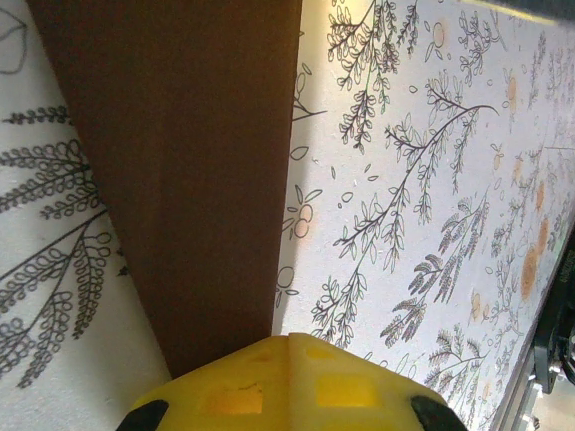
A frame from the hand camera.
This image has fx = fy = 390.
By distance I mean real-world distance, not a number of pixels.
Distance between the spot at pixel (372, 105) and the spot at pixel (262, 179) please
52 mm
Distance between the spot at pixel (487, 430) and the spot at pixel (414, 107) please
219 mm
Distance between the spot at pixel (369, 378) and the spot at pixel (516, 69) please
210 mm
In this picture, how far from the camera is the spot at pixel (487, 430)?
243 mm
depth from camera for the spot at pixel (516, 69)
212 mm
What's the z-distance of the spot at pixel (372, 105) from the camera?
116 mm
